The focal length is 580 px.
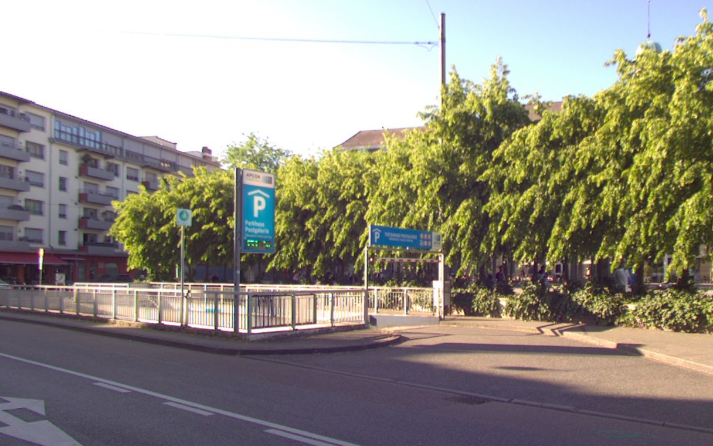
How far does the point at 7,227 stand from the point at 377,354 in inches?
2250

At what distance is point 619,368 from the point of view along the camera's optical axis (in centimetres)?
960

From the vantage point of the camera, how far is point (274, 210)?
15.1m

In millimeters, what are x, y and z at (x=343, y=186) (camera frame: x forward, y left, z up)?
(27345, 583, 1596)

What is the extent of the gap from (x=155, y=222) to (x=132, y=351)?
2369cm

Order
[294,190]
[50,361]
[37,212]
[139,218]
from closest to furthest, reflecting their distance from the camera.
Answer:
[50,361] < [294,190] < [139,218] < [37,212]

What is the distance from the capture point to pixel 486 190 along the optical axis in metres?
18.8

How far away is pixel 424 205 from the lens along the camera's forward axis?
808 inches

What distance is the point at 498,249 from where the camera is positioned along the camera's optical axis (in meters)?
18.6

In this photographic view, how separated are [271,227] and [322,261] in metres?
13.0

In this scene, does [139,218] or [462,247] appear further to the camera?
[139,218]

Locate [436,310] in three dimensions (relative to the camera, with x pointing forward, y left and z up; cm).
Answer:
(2173, -302, -321)

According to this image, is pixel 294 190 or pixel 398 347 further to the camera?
pixel 294 190

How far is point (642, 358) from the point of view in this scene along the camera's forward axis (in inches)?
420

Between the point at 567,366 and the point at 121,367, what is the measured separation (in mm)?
7699

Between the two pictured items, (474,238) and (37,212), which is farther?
(37,212)

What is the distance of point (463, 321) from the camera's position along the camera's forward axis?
19.3 metres

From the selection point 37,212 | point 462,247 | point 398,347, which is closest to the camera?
point 398,347

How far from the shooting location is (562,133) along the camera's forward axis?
636 inches

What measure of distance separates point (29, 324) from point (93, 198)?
5049cm

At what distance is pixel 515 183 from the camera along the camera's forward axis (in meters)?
18.2

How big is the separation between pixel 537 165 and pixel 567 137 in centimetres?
127

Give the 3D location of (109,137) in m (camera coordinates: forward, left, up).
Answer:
(71.09, 28.87, 9.62)
